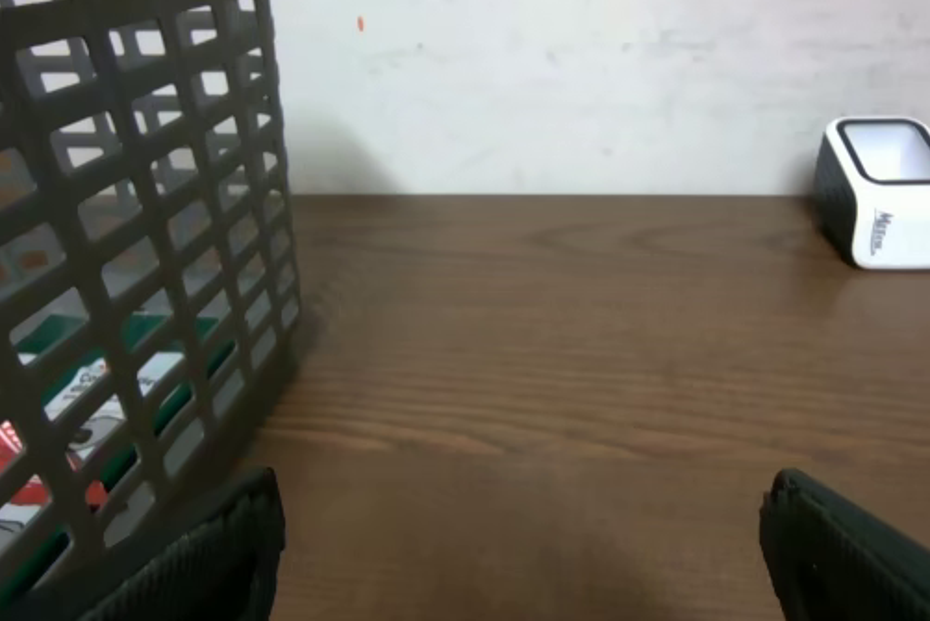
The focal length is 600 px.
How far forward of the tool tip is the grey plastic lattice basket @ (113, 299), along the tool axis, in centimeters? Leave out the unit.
11.1

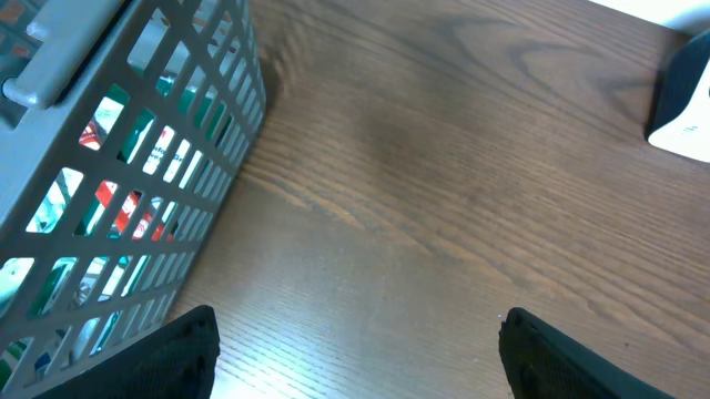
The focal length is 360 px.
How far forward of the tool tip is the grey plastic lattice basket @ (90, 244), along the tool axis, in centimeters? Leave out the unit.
6.5

